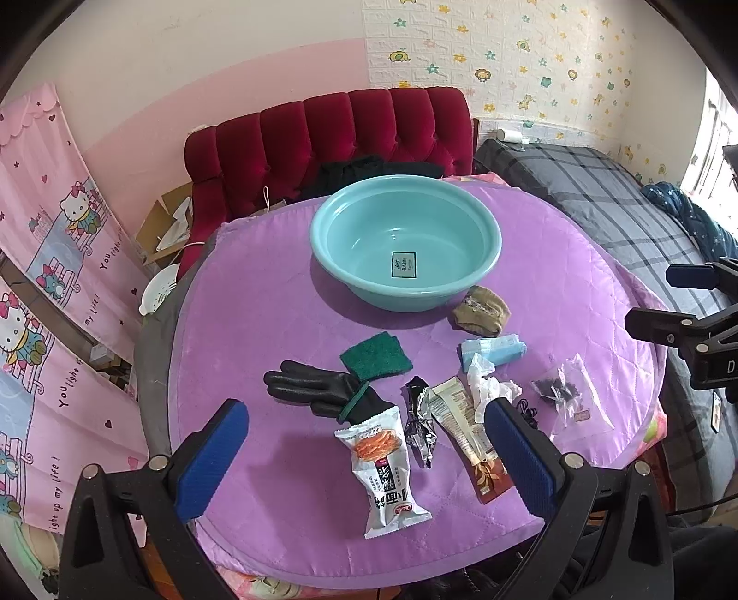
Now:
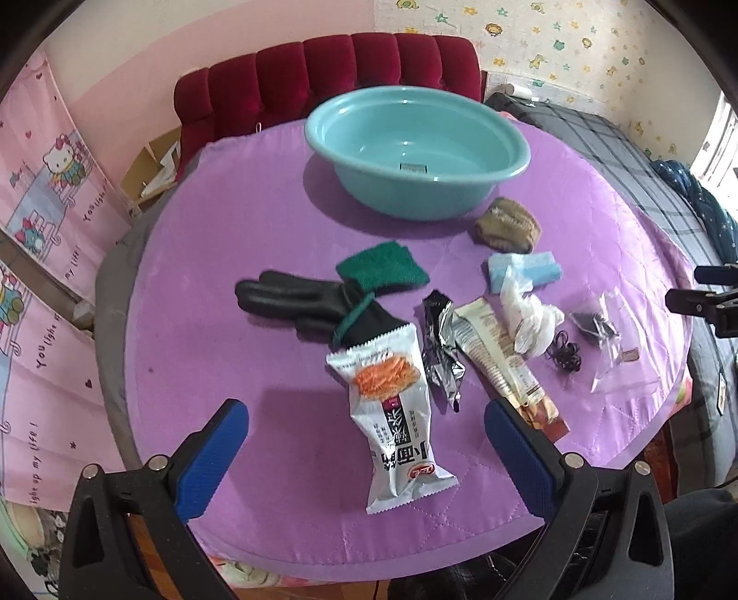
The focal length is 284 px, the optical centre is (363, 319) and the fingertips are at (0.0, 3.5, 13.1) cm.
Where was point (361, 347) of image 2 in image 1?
[359, 425]
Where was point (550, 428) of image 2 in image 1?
[503, 479]
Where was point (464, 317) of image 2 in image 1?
[439, 395]
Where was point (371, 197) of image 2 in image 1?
[366, 297]
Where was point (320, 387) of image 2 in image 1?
[329, 448]
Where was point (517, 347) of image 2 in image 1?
[476, 420]
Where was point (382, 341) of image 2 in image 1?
[374, 420]
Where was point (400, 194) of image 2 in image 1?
[388, 300]
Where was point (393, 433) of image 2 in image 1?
[383, 483]
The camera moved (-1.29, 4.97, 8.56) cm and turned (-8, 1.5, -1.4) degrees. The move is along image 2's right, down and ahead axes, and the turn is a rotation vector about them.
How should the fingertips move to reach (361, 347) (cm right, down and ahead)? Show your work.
Match in image 1: (359, 425)
Lens distortion: too large to triangulate
Estimated depth ≈ 21.1 cm
Right of the camera = (x − centre x) × depth ÷ focal length = (361 − 363) × 21.1 ÷ 284 = -0.1 cm
Down from the camera = (y − centre y) × depth ÷ focal length = (347 − 319) × 21.1 ÷ 284 = 2.1 cm
Offset = (right, down, depth) − fingertips = (-0.1, 2.1, 21.1) − (0.0, 3.5, 13.1) = (-0.1, -1.4, 8.0) cm
Between the fingers? no
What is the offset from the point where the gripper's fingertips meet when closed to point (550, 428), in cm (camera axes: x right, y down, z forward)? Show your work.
Match in image 1: (503, 479)
Lens distortion: too large to triangulate
Estimated depth ≈ 19.4 cm
Right of the camera ≈ 16.1 cm
Down from the camera ≈ 9.4 cm
Offset = (right, down, depth) − fingertips = (16.1, 9.4, 19.4) − (0.0, 3.5, 13.1) = (16.1, 5.9, 6.3) cm
Between the fingers? no
